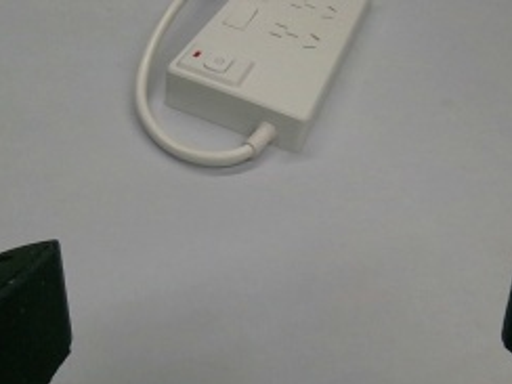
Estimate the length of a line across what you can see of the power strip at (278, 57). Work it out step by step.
Physical size ≈ 8.5 cm
Edges: (204, 29), (331, 77)
Size in the image = √((331 - 204)² + (77 - 29)²) = 136 px
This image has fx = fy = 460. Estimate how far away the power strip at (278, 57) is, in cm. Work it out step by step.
Depth = focal length × physical size / size in the image = 460 × 8.5 / 136 = 28.8 cm
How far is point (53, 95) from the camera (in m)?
0.262
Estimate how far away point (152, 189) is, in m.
0.233
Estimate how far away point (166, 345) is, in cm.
18.8
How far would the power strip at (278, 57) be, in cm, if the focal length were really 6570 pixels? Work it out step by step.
Depth = focal length × physical size / size in the image = 6570 × 8.5 / 136 = 410.6 cm
